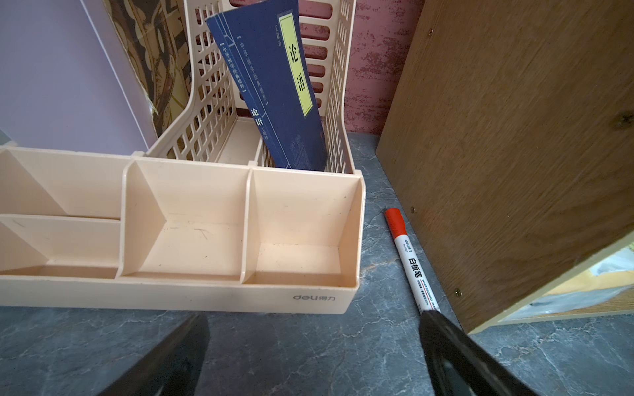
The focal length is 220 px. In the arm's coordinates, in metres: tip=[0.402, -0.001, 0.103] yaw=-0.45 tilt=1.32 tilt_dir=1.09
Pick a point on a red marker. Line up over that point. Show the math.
Red marker: pixel (423, 296)
Where the gripper would land: (299, 378)
Error right in the picture ≈ 0.106 m
Error up in the picture ≈ 0.054 m
Picture right, in the arm's axes = (cos(yaw), sin(yaw)) = (cos(-0.45), sin(-0.45)) = (0.900, -0.435)
Picture up, in the arm's axes = (-sin(yaw), cos(yaw)) = (0.435, 0.900)
Move = error right * picture right + error up * picture up = 0.106 * (0.900, -0.435) + 0.054 * (0.435, 0.900) = (0.119, 0.002) m
Goal = tip + move = (0.402, -0.001) + (0.119, 0.002) = (0.521, 0.001) m
Distance to move = sqrt(0.119^2 + 0.002^2) = 0.119 m
Lined up already (within 0.02 m)? 0.119 >= 0.02, so no
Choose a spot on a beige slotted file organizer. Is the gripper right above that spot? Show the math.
Beige slotted file organizer: pixel (214, 233)
Where the gripper would land: (299, 378)
Error right in the picture ≈ -0.079 m
Error up in the picture ≈ 0.086 m
Picture right, in the arm's axes = (cos(yaw), sin(yaw)) = (cos(-0.45), sin(-0.45)) = (0.900, -0.435)
Picture up, in the arm's axes = (-sin(yaw), cos(yaw)) = (0.435, 0.900)
Move = error right * picture right + error up * picture up = -0.079 * (0.900, -0.435) + 0.086 * (0.435, 0.900) = (-0.034, 0.112) m
Goal = tip + move = (0.402, -0.001) + (-0.034, 0.112) = (0.368, 0.111) m
Distance to move = sqrt((-0.034)^2 + 0.112^2) = 0.117 m
Lined up (within 0.02 m)? 0.117 >= 0.02, so no
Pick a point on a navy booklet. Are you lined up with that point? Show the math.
Navy booklet: pixel (256, 30)
Where the gripper would land: (299, 378)
Error right in the picture ≈ -0.055 m
Error up in the picture ≈ 0.181 m
Picture right, in the arm's axes = (cos(yaw), sin(yaw)) = (cos(-0.45), sin(-0.45)) = (0.900, -0.435)
Picture up, in the arm's axes = (-sin(yaw), cos(yaw)) = (0.435, 0.900)
Move = error right * picture right + error up * picture up = -0.055 * (0.900, -0.435) + 0.181 * (0.435, 0.900) = (0.029, 0.187) m
Goal = tip + move = (0.402, -0.001) + (0.029, 0.187) = (0.431, 0.186) m
Distance to move = sqrt(0.029^2 + 0.187^2) = 0.189 m
Lined up (within 0.02 m)? 0.189 >= 0.02, so no
